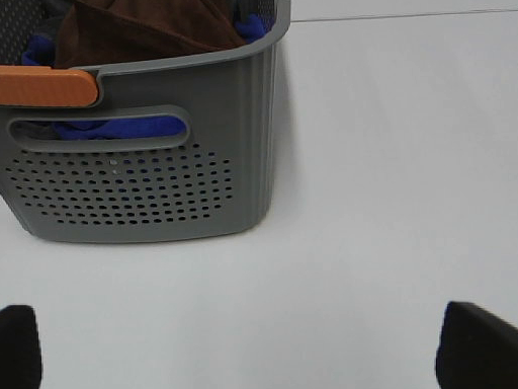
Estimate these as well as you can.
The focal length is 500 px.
1. How close are the fingertips to the grey perforated basket at <146, 180>, distance-wise? No need to be exact.
276 millimetres.
2. how much up/down does the arm need to go, in the gripper's own frame, to face the dark reddish-brown towel at <146, 25> straight on
No need to be exact.
Up 65 millimetres.
3. gap between jaw tips and the orange handle at <4, 85>? No need to be exact.
252 millimetres.
